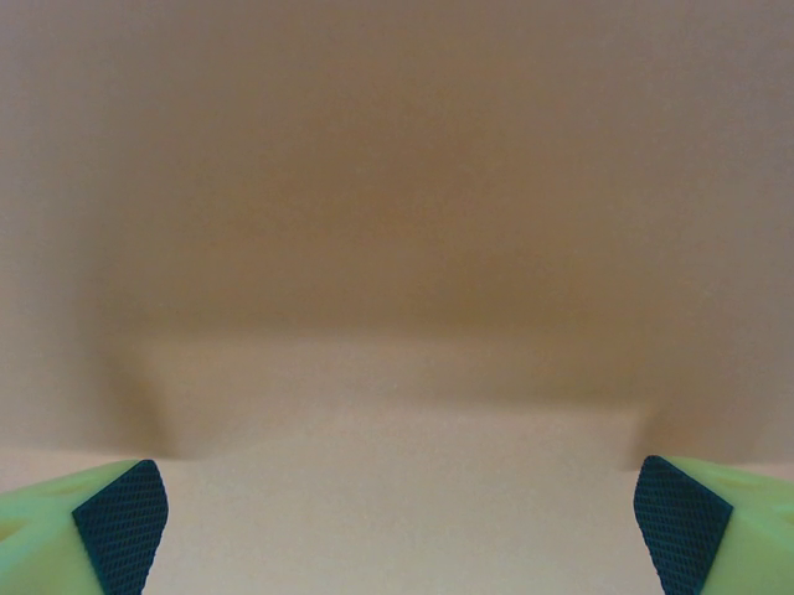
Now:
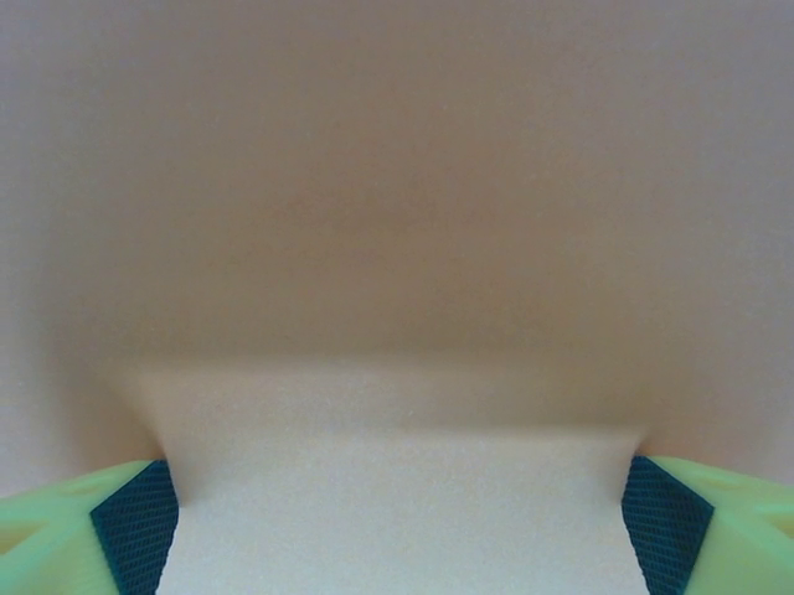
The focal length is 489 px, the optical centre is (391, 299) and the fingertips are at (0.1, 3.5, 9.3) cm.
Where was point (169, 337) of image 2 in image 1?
[176, 312]
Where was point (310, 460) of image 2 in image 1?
[303, 431]
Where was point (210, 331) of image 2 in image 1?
[213, 306]
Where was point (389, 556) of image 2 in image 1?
[377, 529]
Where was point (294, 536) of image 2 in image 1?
[287, 507]
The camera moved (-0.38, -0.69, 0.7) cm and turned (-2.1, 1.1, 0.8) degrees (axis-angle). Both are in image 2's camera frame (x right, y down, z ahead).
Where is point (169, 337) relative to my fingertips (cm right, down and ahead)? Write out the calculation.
Match in image 1: (176, 312)
Lens distortion: small
Corrected for the turn = (176, 312) rotated by (2.1, -1.1, -0.8) degrees = (165, 297)
Parallax in y = 297 - 337 = -40 px
Pixels from centre = 297 - 299 = -2 px
Depth = (focal length * move down - pixels from centre * move ahead) / parallax = (489 * (-0.69) - (-2) * 0.7) / (-40) = (-337.41 - (-1.4)) / (-40) = -336.01 / (-40) = 8.4 cm
Right of the camera = (x - centre x) * depth / focal length = (169 - 391) * 8.4 / 489 = -3.8 cm
Down from the camera = (y - centre y) * depth / focal length = (337 - 299) * 8.4 / 489 = 0.7 cm
Offset = (right, down, depth) - fingertips = (-3.8, 0.7, 8.4) - (0.1, 3.5, 9.3) = (-3.9, -2.8, -0.9) cm
Between the fingers? no
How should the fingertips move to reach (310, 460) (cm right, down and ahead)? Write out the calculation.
Match in image 1: (303, 431)
Lens distortion: small
Corrected for the turn = (303, 431) rotated by (2.1, -1.1, -0.8) degrees = (296, 414)
Parallax in y = 414 - 460 = -46 px
Pixels from centre = 414 - 299 = 115 px
Depth = (focal length * move down - pixels from centre * move ahead) / parallax = (489 * (-0.69) - 115 * 0.7) / (-46) = (-337.41 - 80.5) / (-46) = -417.91 / (-46) = 9.1 cm
Right of the camera = (x - centre x) * depth / focal length = (310 - 391) * 9.1 / 489 = -1.5 cm
Down from the camera = (y - centre y) * depth / focal length = (460 - 299) * 9.1 / 489 = 3.0 cm
Offset = (right, down, depth) - fingertips = (-1.5, 3.0, 9.1) - (0.1, 3.5, 9.3) = (-1.6, -0.5, -0.2) cm
Between the fingers? yes
